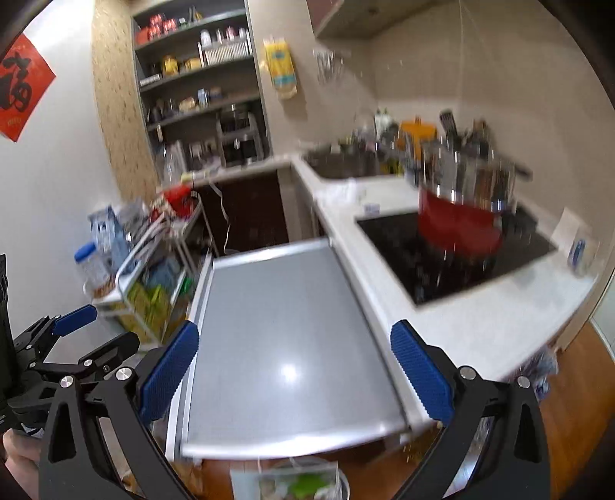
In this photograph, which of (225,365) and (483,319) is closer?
(483,319)

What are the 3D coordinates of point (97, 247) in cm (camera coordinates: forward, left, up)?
(59.3, 67.1, 4.1)

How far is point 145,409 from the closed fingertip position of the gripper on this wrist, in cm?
9.1

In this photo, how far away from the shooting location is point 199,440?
0.906 ft

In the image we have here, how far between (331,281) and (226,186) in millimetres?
1131

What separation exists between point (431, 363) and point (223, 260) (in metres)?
0.688

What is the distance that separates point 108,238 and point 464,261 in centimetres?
95.6

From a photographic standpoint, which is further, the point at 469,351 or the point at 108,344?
the point at 469,351

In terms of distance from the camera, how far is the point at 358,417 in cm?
28.9

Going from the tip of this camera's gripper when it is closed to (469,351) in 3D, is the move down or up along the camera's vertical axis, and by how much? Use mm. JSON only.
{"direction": "down", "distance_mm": 79}

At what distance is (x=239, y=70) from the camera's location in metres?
1.168

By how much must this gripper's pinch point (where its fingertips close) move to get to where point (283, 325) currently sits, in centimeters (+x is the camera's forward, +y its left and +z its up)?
(34.1, 2.8, -9.8)

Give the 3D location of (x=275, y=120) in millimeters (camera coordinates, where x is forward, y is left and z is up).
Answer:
(1247, 122, 828)

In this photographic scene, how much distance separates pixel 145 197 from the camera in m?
1.162

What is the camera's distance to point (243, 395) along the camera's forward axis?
0.348 meters

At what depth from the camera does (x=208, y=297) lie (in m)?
0.572

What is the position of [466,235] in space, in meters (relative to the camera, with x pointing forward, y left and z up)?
(0.324, -0.287, 0.040)

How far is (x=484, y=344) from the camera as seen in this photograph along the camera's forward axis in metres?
0.222

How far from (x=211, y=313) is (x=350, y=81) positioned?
147.0 cm

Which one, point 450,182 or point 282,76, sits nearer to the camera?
point 450,182

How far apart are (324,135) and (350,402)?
4.640 feet

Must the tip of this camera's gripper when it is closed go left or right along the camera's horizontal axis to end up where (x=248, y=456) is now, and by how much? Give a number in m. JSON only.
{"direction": "left", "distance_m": 0.070}

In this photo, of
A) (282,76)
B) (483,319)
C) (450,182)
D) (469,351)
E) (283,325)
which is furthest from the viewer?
(282,76)

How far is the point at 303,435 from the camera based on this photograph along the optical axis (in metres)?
0.280

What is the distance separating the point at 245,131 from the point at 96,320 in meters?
1.224

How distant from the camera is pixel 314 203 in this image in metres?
0.701

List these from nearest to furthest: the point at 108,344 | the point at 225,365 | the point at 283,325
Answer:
the point at 108,344, the point at 225,365, the point at 283,325
